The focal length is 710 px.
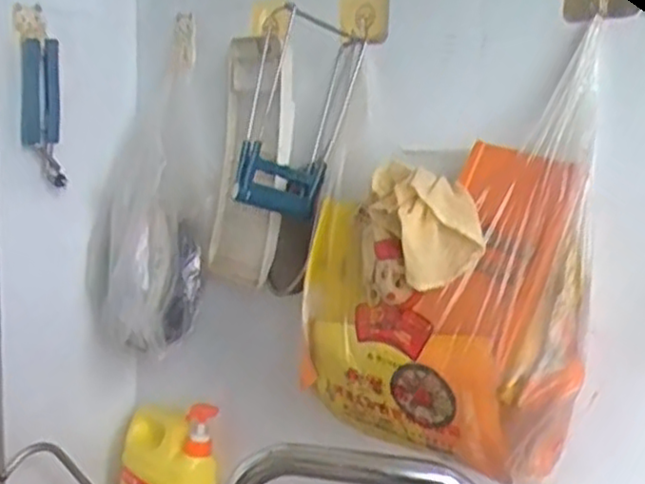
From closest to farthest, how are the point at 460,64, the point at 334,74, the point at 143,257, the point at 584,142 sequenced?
the point at 584,142 < the point at 460,64 < the point at 334,74 < the point at 143,257

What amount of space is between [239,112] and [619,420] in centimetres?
46.6

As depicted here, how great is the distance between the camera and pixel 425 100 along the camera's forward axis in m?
0.621

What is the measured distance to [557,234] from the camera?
0.505 m

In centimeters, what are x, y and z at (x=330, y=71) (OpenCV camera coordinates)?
(0.8, -16.1, 67.3)

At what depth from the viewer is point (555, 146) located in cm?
51.3

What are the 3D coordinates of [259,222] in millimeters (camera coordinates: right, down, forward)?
(-64, -19, 720)

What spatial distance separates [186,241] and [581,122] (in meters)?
0.434

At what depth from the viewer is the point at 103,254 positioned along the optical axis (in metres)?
0.813

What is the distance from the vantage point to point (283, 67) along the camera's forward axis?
2.187ft

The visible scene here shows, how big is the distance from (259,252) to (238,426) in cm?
23.3

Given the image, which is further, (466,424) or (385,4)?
(385,4)

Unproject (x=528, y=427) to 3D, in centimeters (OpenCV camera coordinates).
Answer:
(14.9, 13.4, 52.5)

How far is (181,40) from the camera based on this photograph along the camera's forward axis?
788 mm

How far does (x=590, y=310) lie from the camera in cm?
54.6

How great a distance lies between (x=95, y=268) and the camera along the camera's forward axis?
32.61 inches

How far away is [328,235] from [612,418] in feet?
0.875

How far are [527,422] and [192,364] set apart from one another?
456 mm

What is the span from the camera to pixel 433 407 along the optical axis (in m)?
0.542

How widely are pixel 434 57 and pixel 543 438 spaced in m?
0.322

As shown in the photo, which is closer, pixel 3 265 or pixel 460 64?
pixel 460 64

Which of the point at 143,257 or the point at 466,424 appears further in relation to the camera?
the point at 143,257

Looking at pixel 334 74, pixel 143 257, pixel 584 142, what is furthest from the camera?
pixel 143 257
